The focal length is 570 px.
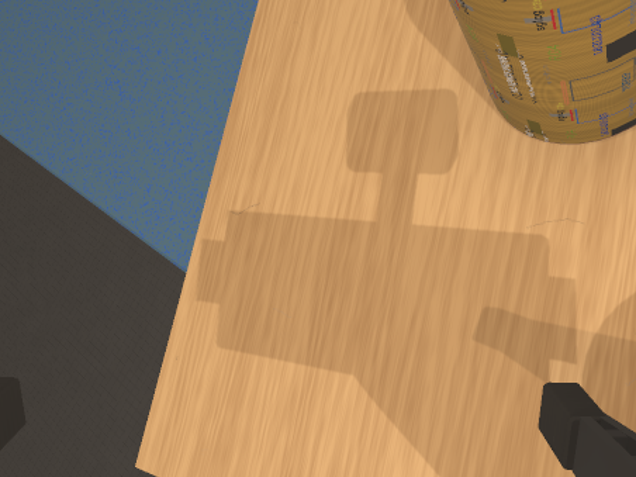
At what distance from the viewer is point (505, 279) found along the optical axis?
224 mm

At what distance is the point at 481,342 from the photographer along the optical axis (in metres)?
0.22

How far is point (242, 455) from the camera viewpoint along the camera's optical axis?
0.852ft

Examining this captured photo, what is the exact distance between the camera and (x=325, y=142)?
0.28 metres

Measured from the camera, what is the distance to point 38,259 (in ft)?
6.07

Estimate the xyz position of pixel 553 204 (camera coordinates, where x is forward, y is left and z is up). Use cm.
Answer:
(22.3, -9.3, 1.3)

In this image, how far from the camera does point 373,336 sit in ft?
0.80

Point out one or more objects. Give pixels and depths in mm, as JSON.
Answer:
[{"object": "can", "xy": [573, 18], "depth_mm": 150}]

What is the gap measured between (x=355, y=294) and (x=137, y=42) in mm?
238

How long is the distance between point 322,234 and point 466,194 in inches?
2.73

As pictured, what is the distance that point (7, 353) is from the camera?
1805 millimetres

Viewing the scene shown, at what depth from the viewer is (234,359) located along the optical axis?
27.6 centimetres

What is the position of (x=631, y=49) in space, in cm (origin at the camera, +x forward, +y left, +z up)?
(16.7, -9.2, 5.5)
